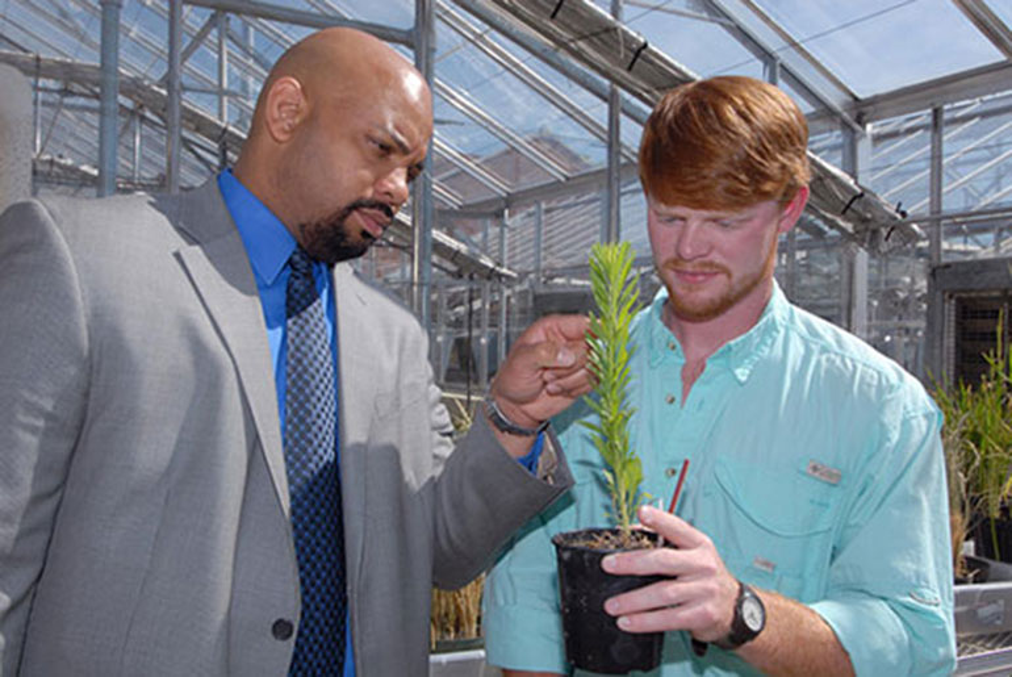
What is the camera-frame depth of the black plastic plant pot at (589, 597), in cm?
82.0
